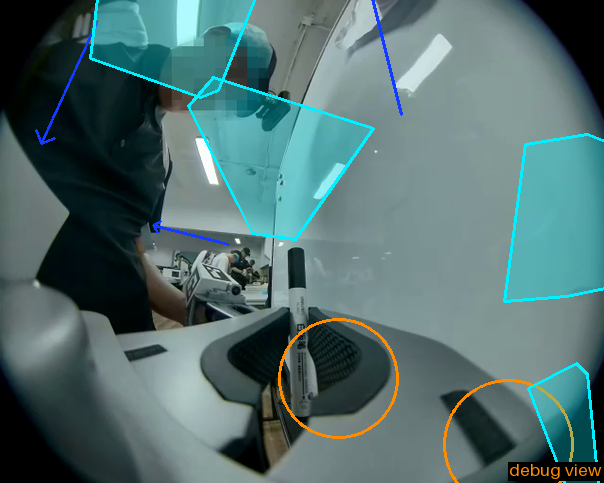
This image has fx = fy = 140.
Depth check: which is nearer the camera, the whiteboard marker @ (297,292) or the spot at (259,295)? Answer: The whiteboard marker @ (297,292)
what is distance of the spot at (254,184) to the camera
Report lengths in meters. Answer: 3.038 m
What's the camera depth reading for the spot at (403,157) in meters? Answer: 0.089 m
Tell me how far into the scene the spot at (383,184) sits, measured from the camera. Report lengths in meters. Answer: 0.110 m
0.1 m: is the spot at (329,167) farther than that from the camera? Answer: Yes
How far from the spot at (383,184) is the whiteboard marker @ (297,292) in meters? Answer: 0.119 m
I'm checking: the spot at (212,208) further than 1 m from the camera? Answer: Yes
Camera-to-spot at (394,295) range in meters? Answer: 0.093 m
